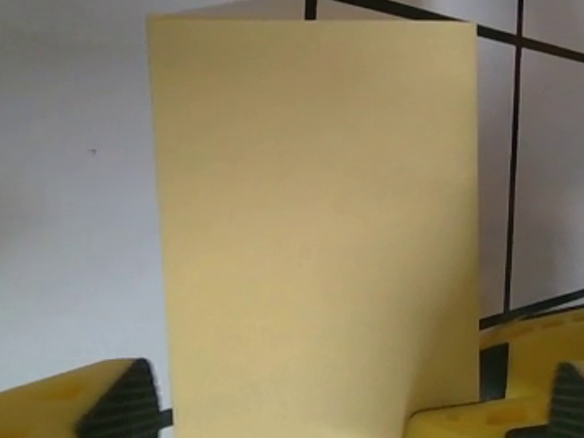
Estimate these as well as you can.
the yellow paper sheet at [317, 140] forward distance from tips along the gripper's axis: 0.077 m.
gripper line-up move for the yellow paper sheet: Left: 0.009 m, up: 0.003 m.
